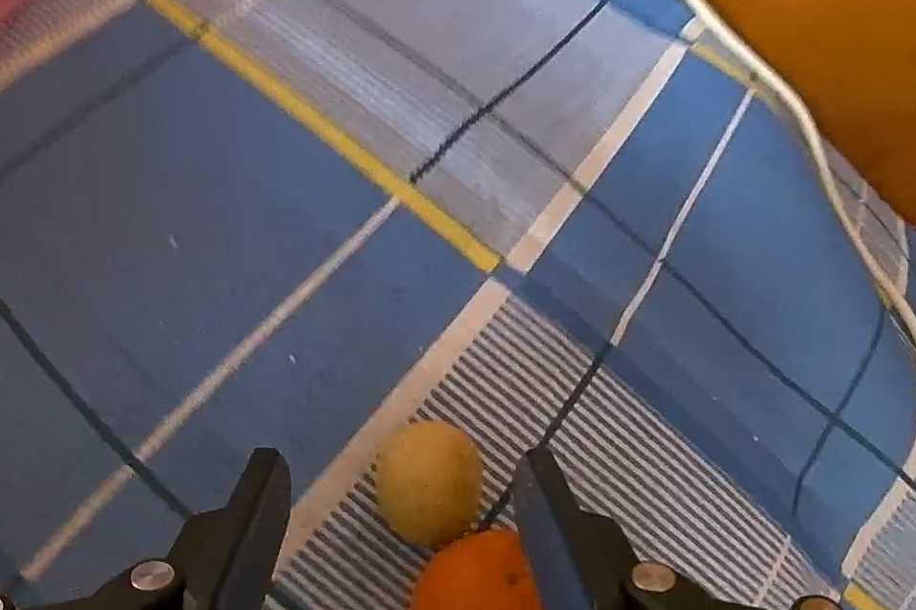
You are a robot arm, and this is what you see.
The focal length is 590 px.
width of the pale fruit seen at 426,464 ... 2.4 centimetres.
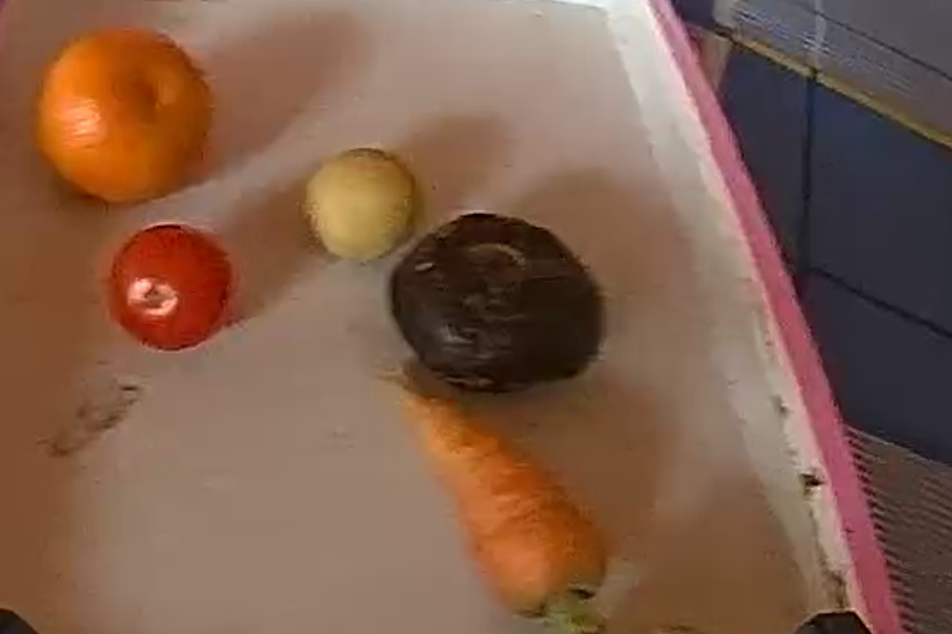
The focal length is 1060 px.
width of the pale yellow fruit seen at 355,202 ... 2.5 centimetres.
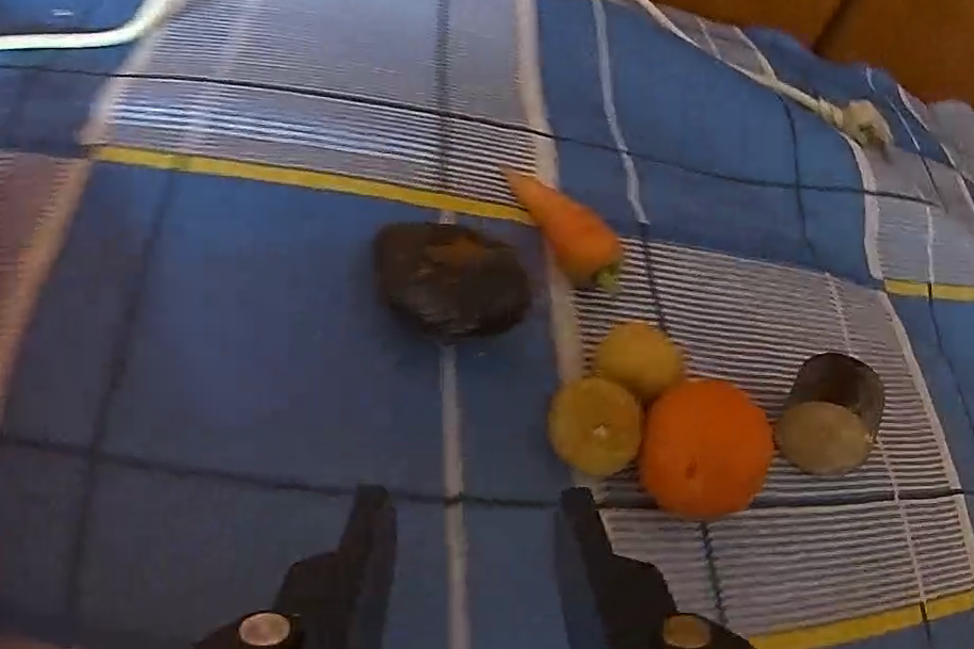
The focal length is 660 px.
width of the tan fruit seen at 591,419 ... 2.6 centimetres.
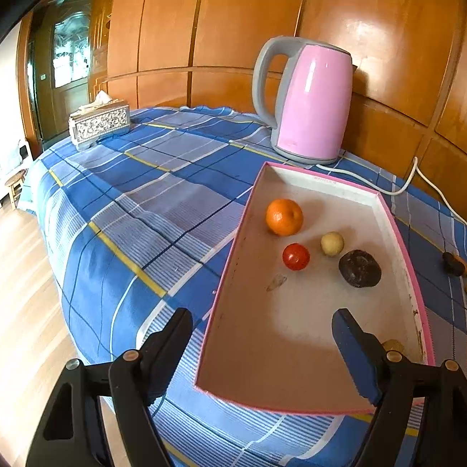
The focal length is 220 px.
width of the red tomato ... 2.4 centimetres.
